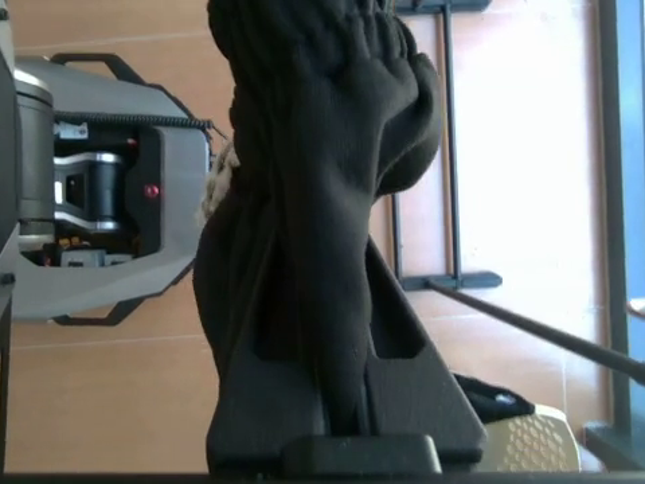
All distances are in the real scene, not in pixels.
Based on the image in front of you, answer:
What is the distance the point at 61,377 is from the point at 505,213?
4.288 feet

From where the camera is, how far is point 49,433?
1179 mm

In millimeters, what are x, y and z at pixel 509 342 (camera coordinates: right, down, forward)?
(524, 282, 1267)

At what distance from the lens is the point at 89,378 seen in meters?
1.173

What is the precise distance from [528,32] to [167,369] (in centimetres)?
130.3

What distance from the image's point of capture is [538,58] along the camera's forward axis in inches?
45.32

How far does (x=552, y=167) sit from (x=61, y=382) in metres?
1.467

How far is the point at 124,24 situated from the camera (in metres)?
1.145

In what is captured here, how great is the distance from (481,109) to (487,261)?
395mm

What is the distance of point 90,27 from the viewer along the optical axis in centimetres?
114.0

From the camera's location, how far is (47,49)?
1136 mm

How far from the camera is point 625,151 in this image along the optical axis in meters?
1.187

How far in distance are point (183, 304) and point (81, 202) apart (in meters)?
0.379

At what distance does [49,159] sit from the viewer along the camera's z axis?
464 mm

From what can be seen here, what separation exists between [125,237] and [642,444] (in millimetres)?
1427

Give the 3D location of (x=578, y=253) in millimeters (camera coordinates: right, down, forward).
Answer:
(666, 30, 1190)

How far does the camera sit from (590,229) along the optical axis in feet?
3.898

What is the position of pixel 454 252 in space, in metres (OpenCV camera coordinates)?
(0.348, 0.027, 1.188)
